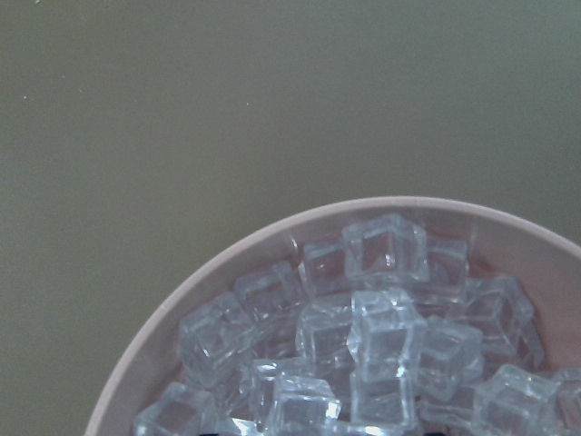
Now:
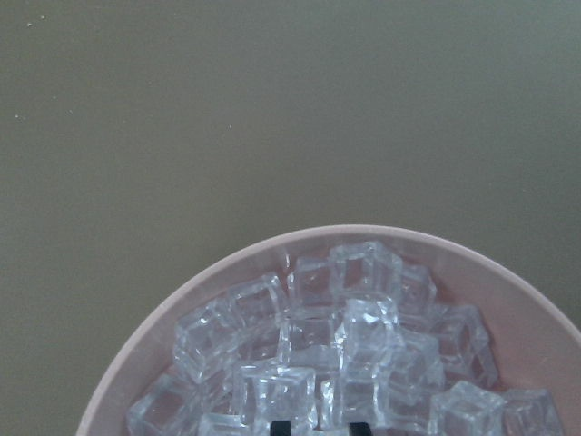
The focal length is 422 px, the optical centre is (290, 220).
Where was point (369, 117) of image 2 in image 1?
[417, 47]
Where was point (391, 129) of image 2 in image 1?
[446, 59]
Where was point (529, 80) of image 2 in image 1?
out of view
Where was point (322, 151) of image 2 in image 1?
[360, 91]
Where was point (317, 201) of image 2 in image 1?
[356, 152]
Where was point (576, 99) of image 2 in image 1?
out of view
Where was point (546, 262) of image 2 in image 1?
out of view
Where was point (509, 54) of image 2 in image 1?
out of view
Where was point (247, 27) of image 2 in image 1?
out of view
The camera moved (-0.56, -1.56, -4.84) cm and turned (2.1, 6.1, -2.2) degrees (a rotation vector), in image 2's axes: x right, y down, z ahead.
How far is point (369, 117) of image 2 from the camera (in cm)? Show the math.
Match in image 1: (417, 47)
Lens distortion: small
Without the rotation = (417, 47) rotated by (-2.1, -6.1, 2.2) degrees = (374, 73)
Disparity in y = 73 − 117 = -44 px
Pixels from centre = 73 − 220 = -147 px
Depth = (focal length × move down − pixels from centre × move ahead) / disparity = (422 × (-1.56) − (-147) × (-4.84)) / (-44) = (-658.32 − 711.48) / (-44) = -1369.8 / (-44) = 31.1 cm
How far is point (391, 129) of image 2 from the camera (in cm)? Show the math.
Match in image 1: (446, 59)
Lens distortion: small
Without the rotation = (446, 59) rotated by (-2.1, -6.1, 2.2) degrees = (400, 86)
Disparity in y = 86 − 129 = -43 px
Pixels from centre = 86 − 220 = -134 px
Depth = (focal length × move down − pixels from centre × move ahead) / disparity = (422 × (-1.56) − (-134) × (-4.84)) / (-43) = (-658.32 − 648.56) / (-43) = -1306.88 / (-43) = 30.4 cm
